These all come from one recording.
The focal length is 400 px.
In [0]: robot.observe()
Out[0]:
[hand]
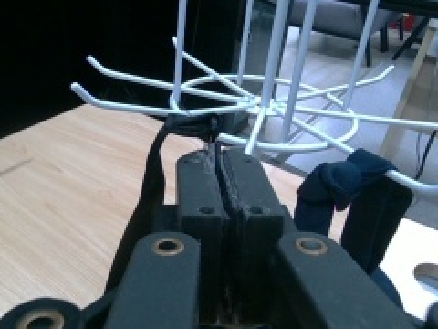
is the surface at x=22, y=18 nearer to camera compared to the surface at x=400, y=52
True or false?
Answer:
True.
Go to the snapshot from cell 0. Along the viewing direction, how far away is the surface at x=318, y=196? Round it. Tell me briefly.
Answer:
17 cm or so.
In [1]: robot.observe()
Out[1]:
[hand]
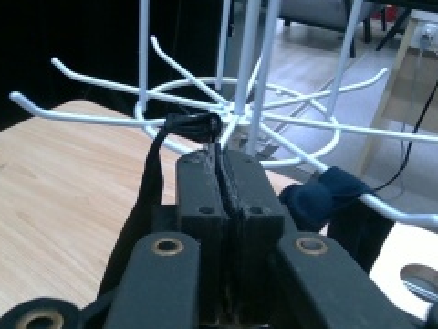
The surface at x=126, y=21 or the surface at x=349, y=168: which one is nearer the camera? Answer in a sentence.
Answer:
The surface at x=126, y=21 is in front.
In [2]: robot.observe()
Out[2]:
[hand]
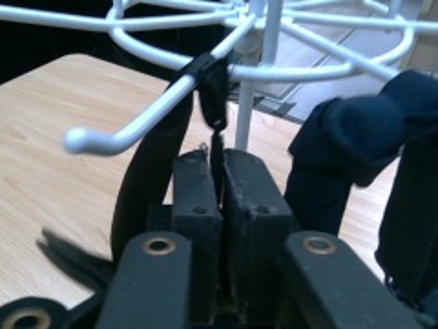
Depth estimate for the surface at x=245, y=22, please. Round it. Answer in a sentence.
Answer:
The surface at x=245, y=22 sits about 13 cm away.
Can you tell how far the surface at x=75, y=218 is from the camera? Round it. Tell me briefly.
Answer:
Looks like 32 cm.
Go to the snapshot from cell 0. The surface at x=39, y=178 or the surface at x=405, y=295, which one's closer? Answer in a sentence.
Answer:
It's the surface at x=405, y=295.
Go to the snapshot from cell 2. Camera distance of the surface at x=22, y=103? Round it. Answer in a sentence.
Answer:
Its depth is about 46 cm.
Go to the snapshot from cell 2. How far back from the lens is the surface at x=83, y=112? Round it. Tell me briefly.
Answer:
45 cm.
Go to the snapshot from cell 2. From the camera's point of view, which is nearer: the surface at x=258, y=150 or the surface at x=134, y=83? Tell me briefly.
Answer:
The surface at x=258, y=150, I think.
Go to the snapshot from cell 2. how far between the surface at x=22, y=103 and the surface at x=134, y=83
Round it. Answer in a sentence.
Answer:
The distance is about 14 cm.
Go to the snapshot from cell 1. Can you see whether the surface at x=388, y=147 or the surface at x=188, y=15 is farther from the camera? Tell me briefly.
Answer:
Looks like the surface at x=388, y=147.
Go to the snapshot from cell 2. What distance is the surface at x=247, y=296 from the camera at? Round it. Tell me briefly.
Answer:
8 cm, roughly.
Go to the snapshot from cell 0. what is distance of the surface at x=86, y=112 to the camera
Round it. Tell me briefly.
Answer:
Close to 62 cm.
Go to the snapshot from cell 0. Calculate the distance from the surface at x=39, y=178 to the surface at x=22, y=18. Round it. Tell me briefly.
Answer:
Straight line: 79 cm.
